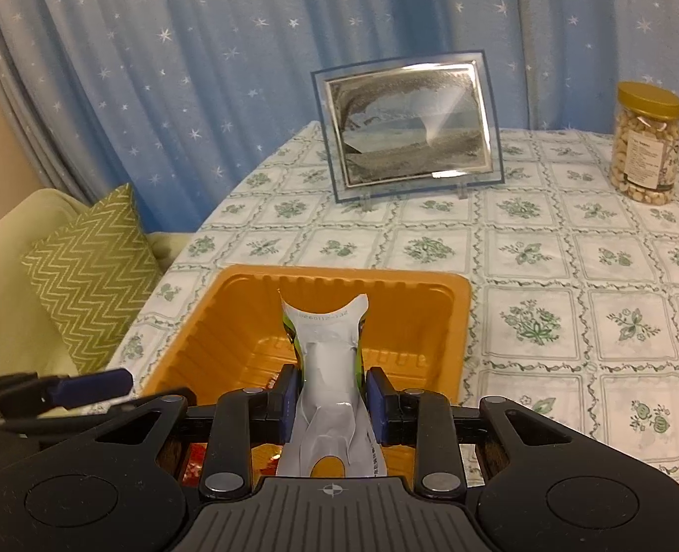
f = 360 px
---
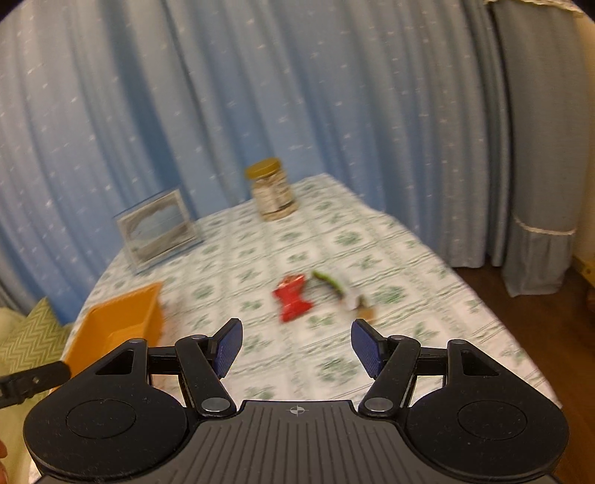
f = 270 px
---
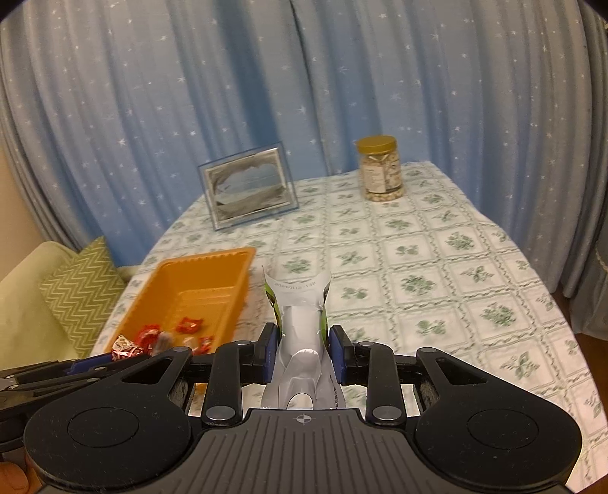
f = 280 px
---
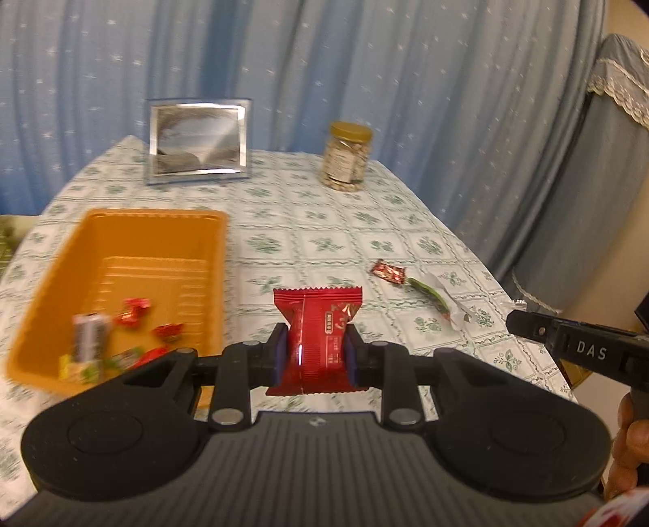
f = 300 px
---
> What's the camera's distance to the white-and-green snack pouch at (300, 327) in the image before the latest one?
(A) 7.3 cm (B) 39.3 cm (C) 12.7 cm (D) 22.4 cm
C
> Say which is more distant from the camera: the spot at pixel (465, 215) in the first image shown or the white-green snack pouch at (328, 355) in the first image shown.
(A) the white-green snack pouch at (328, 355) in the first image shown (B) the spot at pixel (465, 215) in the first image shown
B
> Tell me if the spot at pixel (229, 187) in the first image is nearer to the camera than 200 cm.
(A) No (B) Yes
B
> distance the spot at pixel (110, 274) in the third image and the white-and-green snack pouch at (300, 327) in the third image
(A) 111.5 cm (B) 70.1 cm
A
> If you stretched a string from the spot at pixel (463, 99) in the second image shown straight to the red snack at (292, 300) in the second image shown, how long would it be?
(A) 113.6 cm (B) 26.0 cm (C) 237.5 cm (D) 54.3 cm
A
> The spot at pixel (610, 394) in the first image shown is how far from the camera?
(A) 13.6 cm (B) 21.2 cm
B
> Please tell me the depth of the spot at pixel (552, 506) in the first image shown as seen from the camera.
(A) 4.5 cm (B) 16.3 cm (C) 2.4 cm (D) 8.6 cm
A
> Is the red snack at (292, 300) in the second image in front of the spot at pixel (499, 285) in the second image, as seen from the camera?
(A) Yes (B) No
A
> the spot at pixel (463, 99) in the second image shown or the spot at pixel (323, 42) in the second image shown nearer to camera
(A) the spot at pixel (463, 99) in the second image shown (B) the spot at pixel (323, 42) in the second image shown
B
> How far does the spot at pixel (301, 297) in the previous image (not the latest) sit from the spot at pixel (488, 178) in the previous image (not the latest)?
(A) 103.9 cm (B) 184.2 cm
A
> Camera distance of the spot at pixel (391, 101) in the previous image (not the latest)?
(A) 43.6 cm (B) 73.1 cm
B
